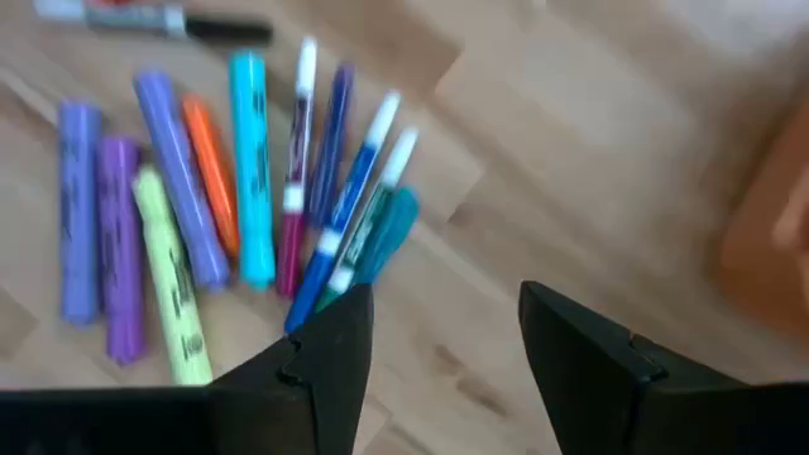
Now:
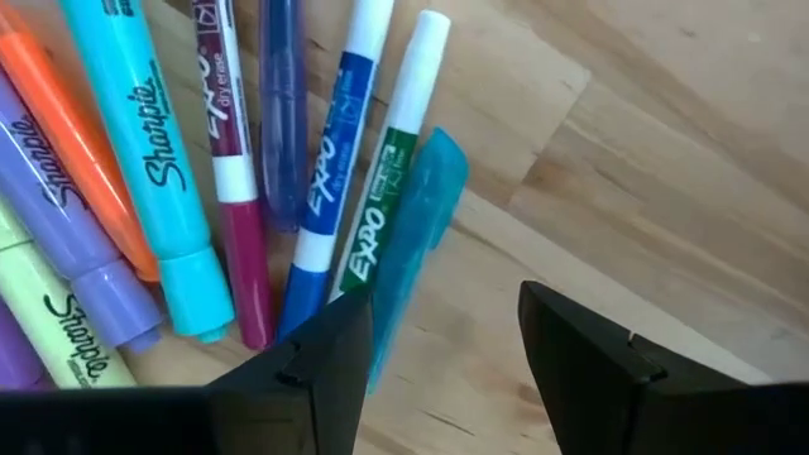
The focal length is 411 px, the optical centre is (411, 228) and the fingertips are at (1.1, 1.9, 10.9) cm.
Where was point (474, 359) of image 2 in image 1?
[413, 327]
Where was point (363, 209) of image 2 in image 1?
[359, 223]
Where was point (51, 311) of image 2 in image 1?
[171, 259]
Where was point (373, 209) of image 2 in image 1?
[365, 224]
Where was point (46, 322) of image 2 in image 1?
[166, 266]
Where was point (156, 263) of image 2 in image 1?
[238, 240]
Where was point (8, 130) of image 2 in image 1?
[182, 162]
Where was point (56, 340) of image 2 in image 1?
[168, 278]
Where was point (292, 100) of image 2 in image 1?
[333, 162]
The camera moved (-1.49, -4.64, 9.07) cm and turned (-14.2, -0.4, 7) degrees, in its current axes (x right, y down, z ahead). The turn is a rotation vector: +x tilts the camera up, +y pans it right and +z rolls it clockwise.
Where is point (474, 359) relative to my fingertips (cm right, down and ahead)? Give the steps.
In image 1: (413, 327)
Lens distortion: small
Without the rotation = (413, 327) rotated by (14.2, 0.4, -7) degrees = (421, 222)
Parallax in y = 222 - 359 = -137 px
Pixels from centre = 222 - 228 = -6 px
Depth = (focal length * move down - pixels from centre * move ahead) / parallax = (411 * (-4.64) - (-6) * 9.07) / (-137) = (-1907.04 - (-54.42)) / (-137) = -1852.62 / (-137) = 13.5 cm
Right of the camera = (x - centre x) * depth / focal length = (474 - 411) * 13.5 / 411 = 2.1 cm
Down from the camera = (y - centre y) * depth / focal length = (359 - 228) * 13.5 / 411 = 4.3 cm
Offset = (right, down, depth) - fingertips = (2.1, 4.3, 13.5) - (1.1, 1.9, 10.9) = (1.0, 2.4, 2.6) cm
If I closed now, would that point be between the fingertips? no
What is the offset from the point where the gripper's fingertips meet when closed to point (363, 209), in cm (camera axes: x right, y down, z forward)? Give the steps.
In image 1: (359, 223)
Lens distortion: small
Without the rotation = (359, 223) rotated by (14.2, 0.4, -7) degrees = (354, 126)
Parallax in y = 126 - 209 = -83 px
Pixels from centre = 126 - 228 = -102 px
Depth = (focal length * move down - pixels from centre * move ahead) / parallax = (411 * (-4.64) - (-102) * 9.07) / (-83) = (-1907.04 - (-925.14)) / (-83) = -981.9 / (-83) = 11.8 cm
Right of the camera = (x - centre x) * depth / focal length = (363 - 411) * 11.8 / 411 = -1.4 cm
Down from the camera = (y - centre y) * depth / focal length = (209 - 228) * 11.8 / 411 = -0.5 cm
Offset = (right, down, depth) - fingertips = (-1.4, -0.5, 11.8) - (1.1, 1.9, 10.9) = (-2.5, -2.4, 0.9) cm
If I closed now, would that point be between the fingertips? no
